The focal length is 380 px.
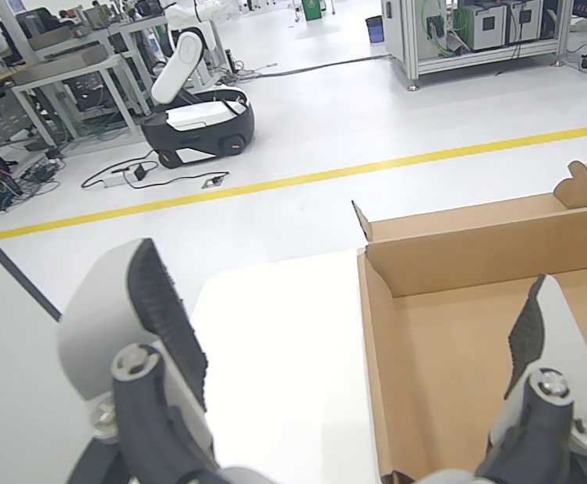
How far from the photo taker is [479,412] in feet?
0.889

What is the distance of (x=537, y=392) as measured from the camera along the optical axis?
0.072m

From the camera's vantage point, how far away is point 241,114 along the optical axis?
2.458 m

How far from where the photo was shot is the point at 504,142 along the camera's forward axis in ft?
6.299

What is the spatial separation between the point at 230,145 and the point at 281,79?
156.4 cm

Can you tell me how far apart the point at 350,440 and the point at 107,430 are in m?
0.270

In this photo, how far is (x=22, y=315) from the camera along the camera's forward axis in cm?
50.8

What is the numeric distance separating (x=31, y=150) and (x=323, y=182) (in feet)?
10.570

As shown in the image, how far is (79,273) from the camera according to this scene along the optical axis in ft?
6.447

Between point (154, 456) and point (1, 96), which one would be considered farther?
point (1, 96)

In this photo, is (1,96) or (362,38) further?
(362,38)

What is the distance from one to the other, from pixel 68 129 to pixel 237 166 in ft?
7.240

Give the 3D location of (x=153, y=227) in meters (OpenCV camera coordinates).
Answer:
(-0.752, -0.078, 2.120)

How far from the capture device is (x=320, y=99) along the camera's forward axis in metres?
3.078

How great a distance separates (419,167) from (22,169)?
10.898ft

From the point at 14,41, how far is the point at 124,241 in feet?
8.498

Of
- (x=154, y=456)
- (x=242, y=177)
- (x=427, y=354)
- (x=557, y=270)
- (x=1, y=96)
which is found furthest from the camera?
(x=1, y=96)

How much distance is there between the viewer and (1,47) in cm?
342.1

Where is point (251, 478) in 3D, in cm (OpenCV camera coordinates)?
(-0.7, 4.0, 6.2)

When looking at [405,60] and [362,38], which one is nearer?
[405,60]

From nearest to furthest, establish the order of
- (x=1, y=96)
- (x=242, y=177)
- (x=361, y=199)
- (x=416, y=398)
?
(x=416, y=398)
(x=361, y=199)
(x=242, y=177)
(x=1, y=96)

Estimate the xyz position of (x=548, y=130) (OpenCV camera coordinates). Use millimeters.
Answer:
(1408, -627, 1906)

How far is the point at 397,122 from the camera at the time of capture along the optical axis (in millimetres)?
2415
